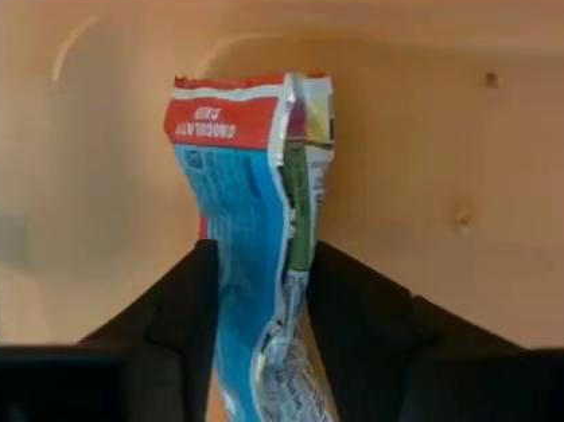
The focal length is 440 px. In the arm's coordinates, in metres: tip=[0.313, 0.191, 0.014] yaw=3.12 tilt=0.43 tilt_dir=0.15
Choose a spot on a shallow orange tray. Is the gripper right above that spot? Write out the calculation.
Shallow orange tray: pixel (541, 180)
Spot straight below the gripper: (261, 256)
Gap right in the picture ≈ 0.056 m
Gap up in the picture ≈ 0.024 m
Picture right, in the arm's axes = (cos(yaw), sin(yaw)) = (cos(3.12), sin(3.12)) = (-1.000, 0.022)
Picture up, in the arm's axes = (-sin(yaw), cos(yaw)) = (-0.022, -1.000)
Move = gap right × picture right + gap up × picture up = 0.056 × (-1.000, 0.022) + 0.024 × (-0.022, -1.000) = (-0.057, -0.023) m
Target = tip + move = (0.313, 0.191) + (-0.057, -0.023) = (0.256, 0.168) m
Distance to move = √((-0.057)² + (-0.023)²) = 0.061 m
Lined up (within 0.02 m)? 0.061 ≥ 0.02, so no
